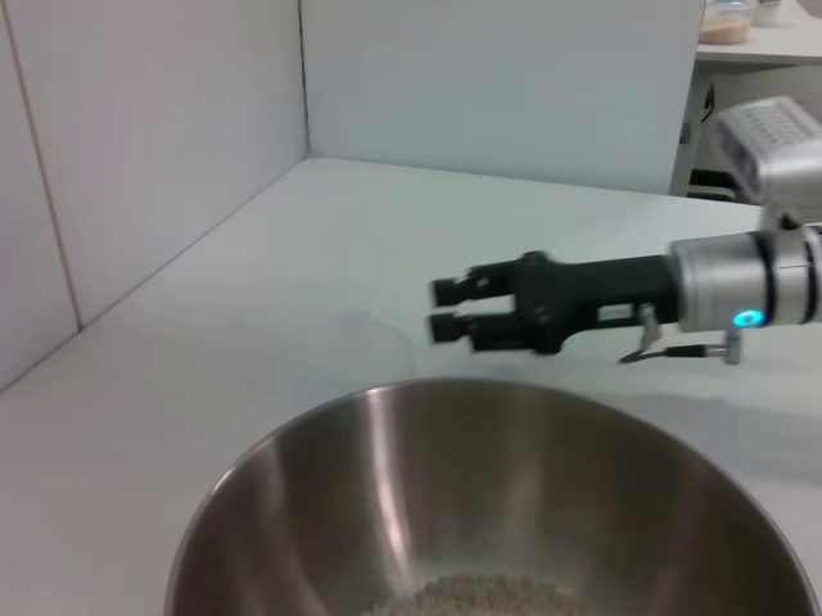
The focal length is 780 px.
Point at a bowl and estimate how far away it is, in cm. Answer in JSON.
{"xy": [392, 488], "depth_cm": 37.9}
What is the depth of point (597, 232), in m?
0.719
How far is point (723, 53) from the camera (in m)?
1.574
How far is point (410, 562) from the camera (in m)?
0.378
